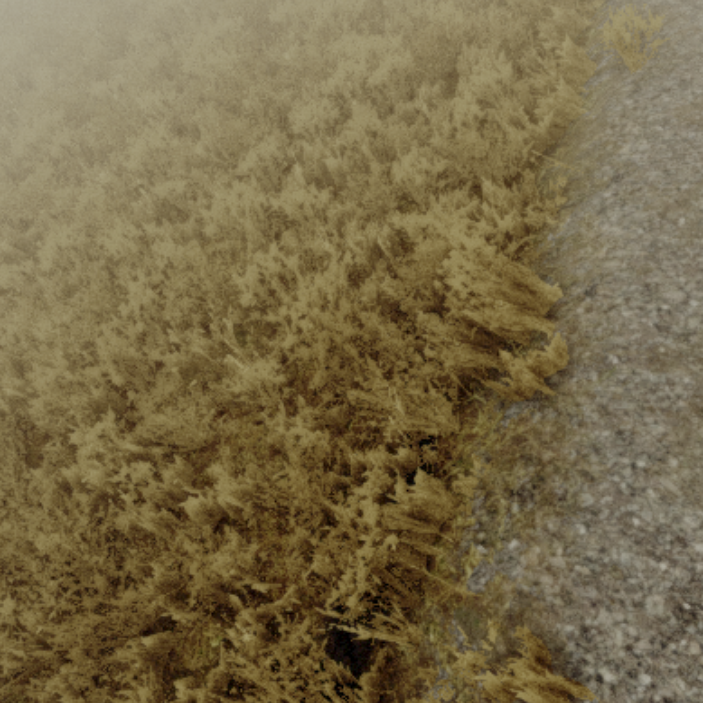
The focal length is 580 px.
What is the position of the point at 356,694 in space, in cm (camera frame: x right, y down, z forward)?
(3, 189, 305)

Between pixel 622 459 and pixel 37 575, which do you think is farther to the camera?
pixel 37 575

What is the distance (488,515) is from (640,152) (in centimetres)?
278

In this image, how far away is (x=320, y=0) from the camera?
759cm

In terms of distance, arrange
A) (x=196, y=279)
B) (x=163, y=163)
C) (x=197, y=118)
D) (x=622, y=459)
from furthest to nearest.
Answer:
1. (x=197, y=118)
2. (x=163, y=163)
3. (x=196, y=279)
4. (x=622, y=459)

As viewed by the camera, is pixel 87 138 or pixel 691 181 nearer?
pixel 691 181

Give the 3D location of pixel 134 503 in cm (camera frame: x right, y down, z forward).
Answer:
(-165, 116, 427)

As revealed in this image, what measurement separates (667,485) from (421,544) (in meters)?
1.30

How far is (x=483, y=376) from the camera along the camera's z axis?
3831 millimetres

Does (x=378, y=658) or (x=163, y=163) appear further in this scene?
(x=163, y=163)

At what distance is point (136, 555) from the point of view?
151 inches

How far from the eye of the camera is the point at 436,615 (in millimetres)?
3014

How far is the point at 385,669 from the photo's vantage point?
3.06 metres

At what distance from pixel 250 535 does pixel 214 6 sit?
800 centimetres

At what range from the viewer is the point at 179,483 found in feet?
13.4

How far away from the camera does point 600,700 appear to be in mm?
2308

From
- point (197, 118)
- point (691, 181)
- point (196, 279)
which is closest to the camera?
point (691, 181)

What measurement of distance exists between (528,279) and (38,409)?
3.97 m

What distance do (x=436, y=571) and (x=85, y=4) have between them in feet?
39.8

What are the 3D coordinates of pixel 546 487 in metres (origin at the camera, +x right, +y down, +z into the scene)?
(1.01, 0.71, 2.98)

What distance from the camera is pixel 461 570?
305 cm

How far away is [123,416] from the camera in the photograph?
4.86m

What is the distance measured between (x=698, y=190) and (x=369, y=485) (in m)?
2.77
